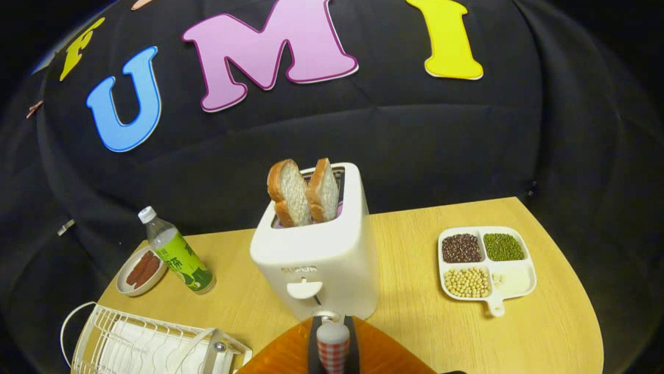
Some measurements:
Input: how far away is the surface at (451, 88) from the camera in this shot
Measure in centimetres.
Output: 47.2
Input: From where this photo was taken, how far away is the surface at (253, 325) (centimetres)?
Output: 28.9
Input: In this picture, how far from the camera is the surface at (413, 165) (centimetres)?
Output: 56.7
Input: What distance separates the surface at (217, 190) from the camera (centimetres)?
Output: 58.4
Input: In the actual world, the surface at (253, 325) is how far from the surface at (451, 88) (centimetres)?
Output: 66.5
